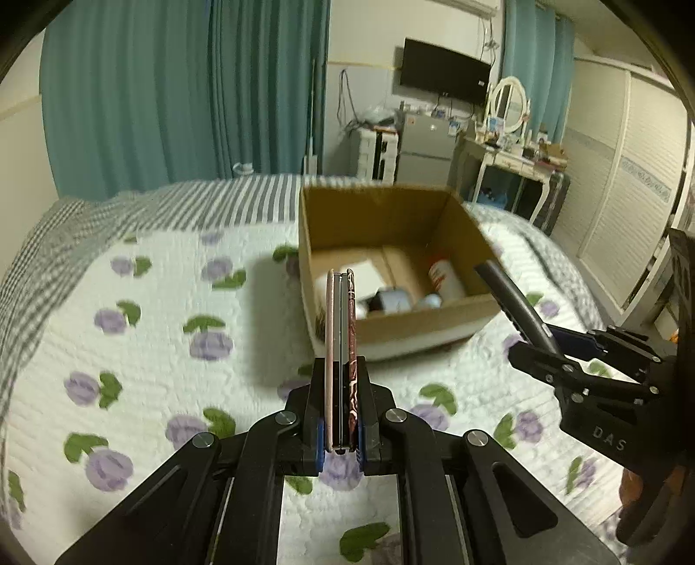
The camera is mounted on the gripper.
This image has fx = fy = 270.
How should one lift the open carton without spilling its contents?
Keep it upright and support its base.

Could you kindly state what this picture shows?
The picture shows a bedroom viewed from above a black gripper, with an open box of assorted items on a floral bedspread and furniture in the background.

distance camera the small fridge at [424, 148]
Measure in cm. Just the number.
154.1

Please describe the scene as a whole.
A black gripper extends over a white quilt decorated with purple flowers and green leaves, and an open cardboard box holding several items rests on the quilt. Another black device, marked with the letters DAS, is visible on the right. Behind the bed are teal curtains, a wall-mounted screen, a small refrigerator, a white dressing table with an oval mirror, and a white wardrobe.

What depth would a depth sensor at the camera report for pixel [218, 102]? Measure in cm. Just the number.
152.8

